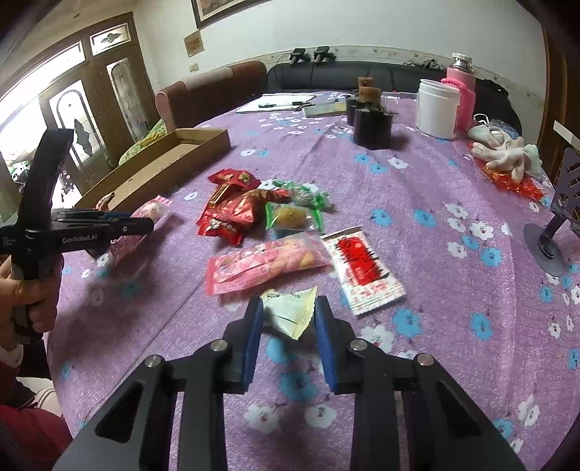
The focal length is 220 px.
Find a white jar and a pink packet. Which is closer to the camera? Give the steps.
White jar: pixel (438, 100), depth: about 26.2 cm
Pink packet: pixel (238, 270), depth: about 16.4 cm
Depths: 16.4 < 26.2
Closer: pink packet
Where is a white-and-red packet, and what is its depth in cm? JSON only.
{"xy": [369, 285], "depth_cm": 14.5}
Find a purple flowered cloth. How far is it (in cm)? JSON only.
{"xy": [446, 195], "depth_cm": 20.7}
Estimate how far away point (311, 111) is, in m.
0.45
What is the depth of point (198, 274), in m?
0.18
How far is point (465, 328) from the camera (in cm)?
11.3
